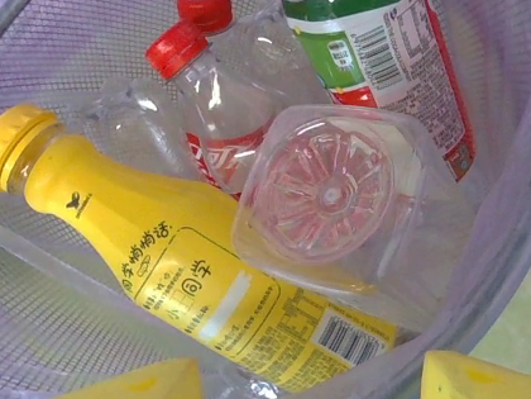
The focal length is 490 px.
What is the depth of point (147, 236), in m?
0.21
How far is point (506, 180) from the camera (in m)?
0.14
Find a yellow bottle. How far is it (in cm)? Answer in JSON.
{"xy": [159, 228], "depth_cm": 21.4}
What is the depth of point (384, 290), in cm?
14.1
